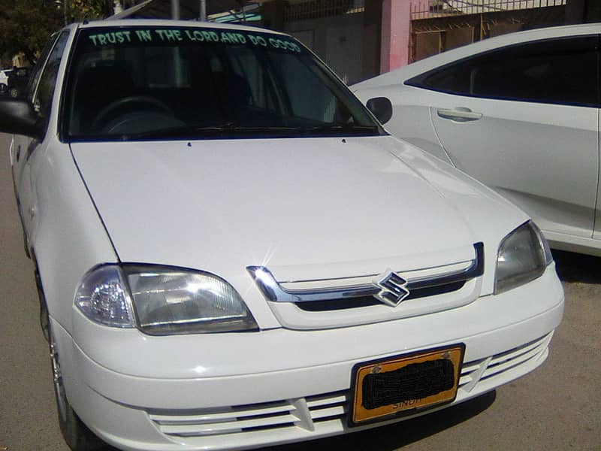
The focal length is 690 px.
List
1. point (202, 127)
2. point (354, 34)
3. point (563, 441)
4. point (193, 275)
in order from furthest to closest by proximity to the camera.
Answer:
point (354, 34), point (202, 127), point (563, 441), point (193, 275)

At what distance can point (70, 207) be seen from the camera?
2.35 meters

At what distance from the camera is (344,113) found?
3.59 m

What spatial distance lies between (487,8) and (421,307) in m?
10.2

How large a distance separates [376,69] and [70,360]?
39.0ft

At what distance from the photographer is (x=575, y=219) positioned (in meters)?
4.01

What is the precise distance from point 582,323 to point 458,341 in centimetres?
188

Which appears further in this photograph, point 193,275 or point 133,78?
point 133,78

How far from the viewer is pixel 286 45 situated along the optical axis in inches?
152

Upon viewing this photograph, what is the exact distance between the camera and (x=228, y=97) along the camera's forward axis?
338 centimetres

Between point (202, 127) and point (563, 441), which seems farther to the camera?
point (202, 127)

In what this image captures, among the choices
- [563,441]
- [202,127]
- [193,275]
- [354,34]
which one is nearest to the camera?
[193,275]

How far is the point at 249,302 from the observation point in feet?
6.64

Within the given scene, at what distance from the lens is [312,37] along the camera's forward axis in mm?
15578

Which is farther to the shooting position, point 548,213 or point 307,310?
point 548,213

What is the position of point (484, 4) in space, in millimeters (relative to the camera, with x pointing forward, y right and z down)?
(11047, 2953, -3530)

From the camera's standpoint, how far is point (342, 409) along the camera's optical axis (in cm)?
209

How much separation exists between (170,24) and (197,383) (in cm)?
232

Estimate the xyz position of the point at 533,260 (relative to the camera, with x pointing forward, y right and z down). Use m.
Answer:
(2.55, 0.86, 0.13)

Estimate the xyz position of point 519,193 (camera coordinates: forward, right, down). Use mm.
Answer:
(4152, 1318, -192)

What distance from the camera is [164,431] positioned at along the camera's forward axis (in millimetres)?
1986

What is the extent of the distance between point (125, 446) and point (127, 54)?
6.76 feet

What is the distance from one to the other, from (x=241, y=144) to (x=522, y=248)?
4.02 ft
